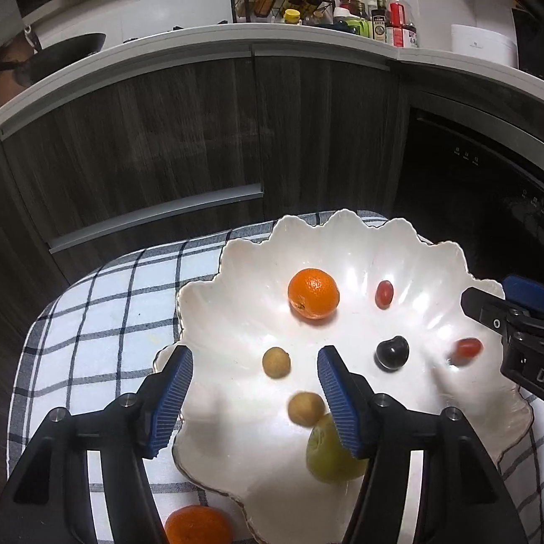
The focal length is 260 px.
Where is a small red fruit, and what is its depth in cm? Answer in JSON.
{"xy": [384, 293], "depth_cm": 23.0}
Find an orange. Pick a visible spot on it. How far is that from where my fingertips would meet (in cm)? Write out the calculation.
Where the fingertips would meet: pixel (253, 351), depth: about 13.1 cm
Orange: pixel (313, 293), depth: about 20.9 cm
Forward = object depth - fingertip depth = 20.9 - 13.1 = 7.8 cm
Right of the fingertips: about 4.9 cm
Down from the fingertips: about -2.7 cm
Straight-line distance = sqrt(forward^2 + right^2 + down^2) = sqrt(7.8^2 + 4.9^2 + (-2.7)^2) = 9.6 cm
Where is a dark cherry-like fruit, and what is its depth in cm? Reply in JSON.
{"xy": [392, 352], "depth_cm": 17.8}
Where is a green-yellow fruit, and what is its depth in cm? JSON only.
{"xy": [331, 451], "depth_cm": 11.7}
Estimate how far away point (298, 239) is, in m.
0.25
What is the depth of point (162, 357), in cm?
15.0
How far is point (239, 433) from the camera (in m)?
0.15
